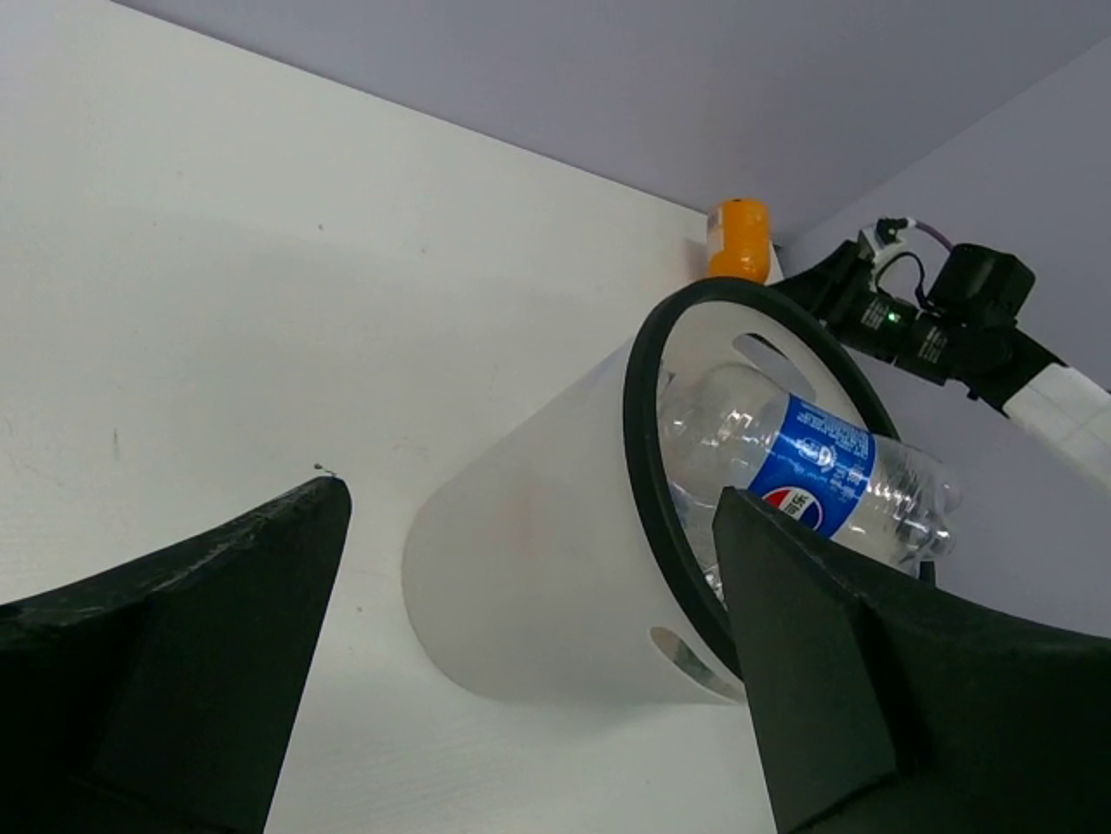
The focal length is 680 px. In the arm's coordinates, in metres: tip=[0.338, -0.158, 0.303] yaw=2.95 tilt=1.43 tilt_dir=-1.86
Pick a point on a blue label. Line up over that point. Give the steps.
Blue label: at (816, 473)
Going straight down, the gripper lands at: (214, 672)
Gap right in the image ≈ 0.154 m
Gap up in the image ≈ 0.060 m
Image right, in the arm's axes = (cos(yaw), sin(yaw)) = (cos(2.95), sin(2.95)) = (-0.982, 0.190)
Image up, in the arm's axes = (-sin(yaw), cos(yaw)) = (-0.190, -0.982)
Move = gap right × image right + gap up × image up = 0.154 × (-0.982, 0.190) + 0.060 × (-0.190, -0.982) = (-0.163, -0.030) m
New position = tip + move = (0.338, -0.158) + (-0.163, -0.030) = (0.175, -0.188) m
Distance to move = √((-0.163)² + (-0.030)²) = 0.166 m
Lined up already (within 0.02 m)? 0.166 ≥ 0.02, so no
